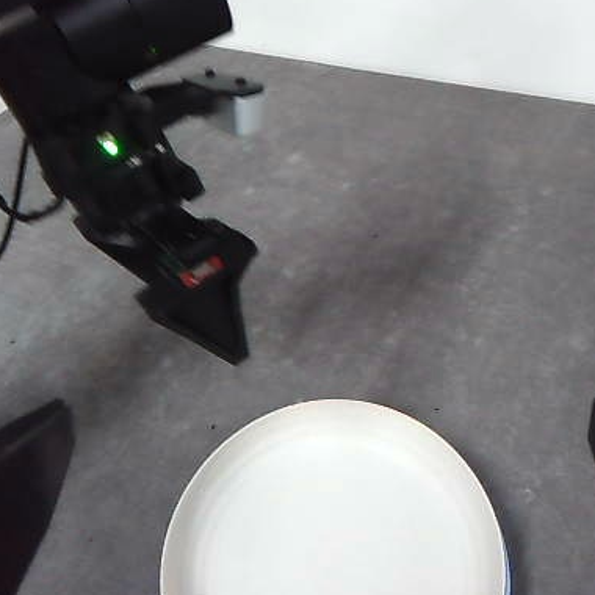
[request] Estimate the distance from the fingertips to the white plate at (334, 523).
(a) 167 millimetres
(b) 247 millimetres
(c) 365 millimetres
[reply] (c)
